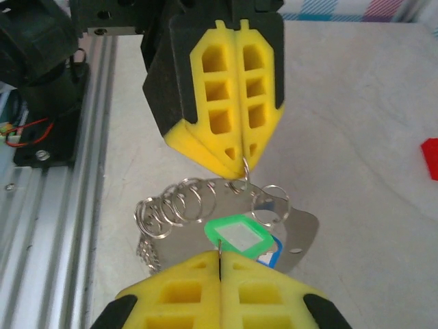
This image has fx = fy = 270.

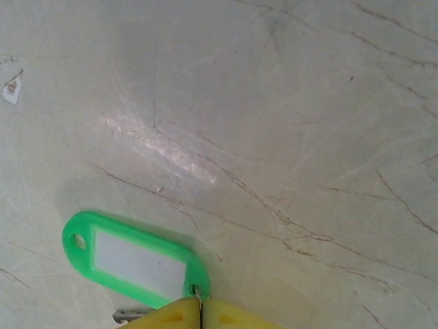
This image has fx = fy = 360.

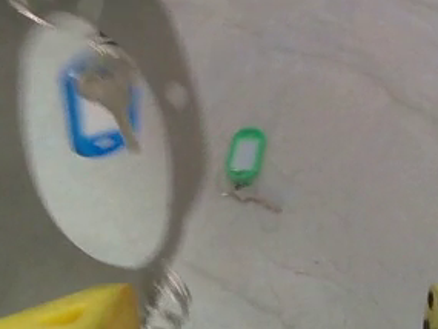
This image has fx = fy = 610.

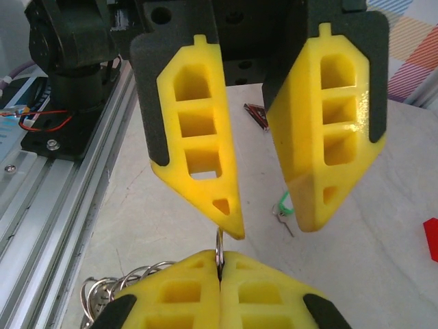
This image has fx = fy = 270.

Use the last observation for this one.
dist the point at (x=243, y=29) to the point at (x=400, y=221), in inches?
16.7 in
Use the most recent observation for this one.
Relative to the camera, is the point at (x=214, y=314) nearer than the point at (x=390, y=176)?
yes
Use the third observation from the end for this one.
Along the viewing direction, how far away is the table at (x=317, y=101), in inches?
2.9 in
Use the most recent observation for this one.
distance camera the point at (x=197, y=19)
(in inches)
3.2 in
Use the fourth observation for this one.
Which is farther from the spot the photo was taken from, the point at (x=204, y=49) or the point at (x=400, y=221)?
the point at (x=400, y=221)
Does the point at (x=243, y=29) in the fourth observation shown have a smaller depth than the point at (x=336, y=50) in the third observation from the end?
no
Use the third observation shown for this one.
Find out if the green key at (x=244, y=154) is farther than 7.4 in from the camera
yes
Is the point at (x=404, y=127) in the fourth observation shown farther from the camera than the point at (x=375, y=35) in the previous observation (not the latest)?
yes
